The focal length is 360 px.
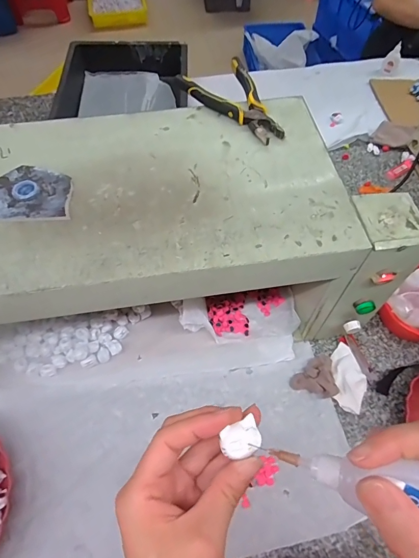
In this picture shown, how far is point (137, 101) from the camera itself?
1.00m

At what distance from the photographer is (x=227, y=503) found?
208 millimetres

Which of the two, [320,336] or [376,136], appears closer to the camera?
[320,336]

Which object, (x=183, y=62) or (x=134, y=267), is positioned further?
(x=183, y=62)

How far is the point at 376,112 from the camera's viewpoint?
0.98 m

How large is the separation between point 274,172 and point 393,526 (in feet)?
1.33

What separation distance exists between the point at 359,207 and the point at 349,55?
2418 mm

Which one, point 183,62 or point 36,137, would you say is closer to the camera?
point 36,137

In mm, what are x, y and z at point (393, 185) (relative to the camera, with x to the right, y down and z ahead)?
(433, -221, 856)

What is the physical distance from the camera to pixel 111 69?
1.06 m

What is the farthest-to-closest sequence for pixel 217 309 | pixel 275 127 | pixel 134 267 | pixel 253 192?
pixel 217 309, pixel 275 127, pixel 253 192, pixel 134 267

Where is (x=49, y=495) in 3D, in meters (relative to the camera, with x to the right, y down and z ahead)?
(-0.239, 0.325, 0.546)

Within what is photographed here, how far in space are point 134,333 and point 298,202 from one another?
36.7 cm

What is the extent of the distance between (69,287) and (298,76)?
1.05 m

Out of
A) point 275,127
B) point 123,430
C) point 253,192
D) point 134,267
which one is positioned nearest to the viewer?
point 134,267

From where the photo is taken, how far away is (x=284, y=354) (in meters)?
0.64

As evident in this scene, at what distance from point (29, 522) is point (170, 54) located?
1.13 m

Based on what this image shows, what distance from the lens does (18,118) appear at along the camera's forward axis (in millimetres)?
1000

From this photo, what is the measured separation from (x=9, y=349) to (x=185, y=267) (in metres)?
0.41

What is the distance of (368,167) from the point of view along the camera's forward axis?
2.949 ft

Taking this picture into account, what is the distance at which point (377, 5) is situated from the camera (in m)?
1.20

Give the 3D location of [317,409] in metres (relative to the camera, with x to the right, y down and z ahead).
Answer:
(0.180, 0.217, 0.605)

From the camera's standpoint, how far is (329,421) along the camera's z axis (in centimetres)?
59.5
